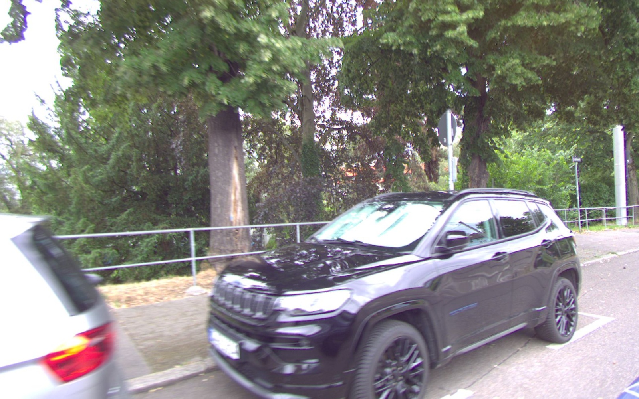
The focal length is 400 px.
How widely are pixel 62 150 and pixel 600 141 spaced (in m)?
26.5

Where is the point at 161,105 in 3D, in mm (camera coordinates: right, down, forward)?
(-6211, -3561, 15492)

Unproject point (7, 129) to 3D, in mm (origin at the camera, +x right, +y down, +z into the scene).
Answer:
(-24294, -5213, 30731)

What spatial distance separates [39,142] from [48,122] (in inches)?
74.8

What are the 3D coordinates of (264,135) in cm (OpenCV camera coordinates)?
(-250, -278, 1789)

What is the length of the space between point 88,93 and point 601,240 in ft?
52.1

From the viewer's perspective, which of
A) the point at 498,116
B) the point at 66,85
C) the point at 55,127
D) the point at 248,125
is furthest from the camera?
the point at 55,127

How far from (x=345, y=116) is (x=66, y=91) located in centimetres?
1113

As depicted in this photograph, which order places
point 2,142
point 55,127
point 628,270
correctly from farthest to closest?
point 2,142 > point 55,127 > point 628,270

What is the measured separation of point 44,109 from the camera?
1695cm

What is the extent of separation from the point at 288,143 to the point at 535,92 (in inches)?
351

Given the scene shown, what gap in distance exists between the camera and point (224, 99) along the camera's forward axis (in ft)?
19.8

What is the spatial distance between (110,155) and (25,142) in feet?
13.5

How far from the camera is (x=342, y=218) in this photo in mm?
4262

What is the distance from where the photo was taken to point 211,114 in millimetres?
7081

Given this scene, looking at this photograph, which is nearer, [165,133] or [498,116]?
[498,116]

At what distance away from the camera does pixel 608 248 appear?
36.1 ft

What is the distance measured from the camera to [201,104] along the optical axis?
6423mm

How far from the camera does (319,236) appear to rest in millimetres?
4012

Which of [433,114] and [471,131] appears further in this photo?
[433,114]

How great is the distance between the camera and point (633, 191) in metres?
21.7

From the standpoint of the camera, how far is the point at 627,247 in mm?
11408

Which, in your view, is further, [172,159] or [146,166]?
[146,166]
